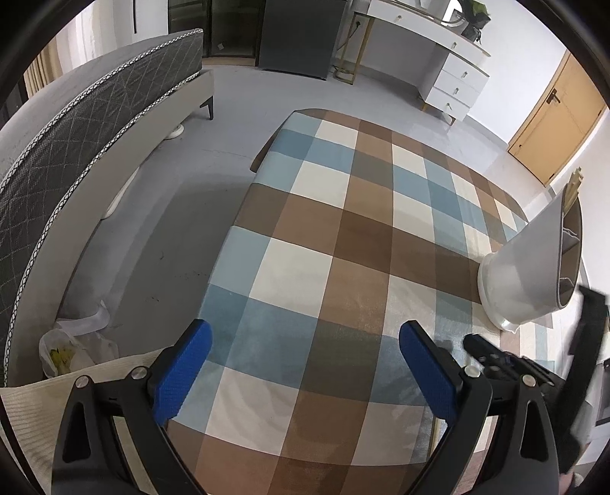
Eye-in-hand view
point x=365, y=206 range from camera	26.1 centimeters
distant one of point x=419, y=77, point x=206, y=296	point x=419, y=77
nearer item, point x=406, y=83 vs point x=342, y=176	point x=342, y=176
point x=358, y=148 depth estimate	31.3 centimeters
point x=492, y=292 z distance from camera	20.7 centimeters
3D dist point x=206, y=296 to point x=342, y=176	21.0 centimeters
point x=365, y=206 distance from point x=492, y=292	18.7 centimeters
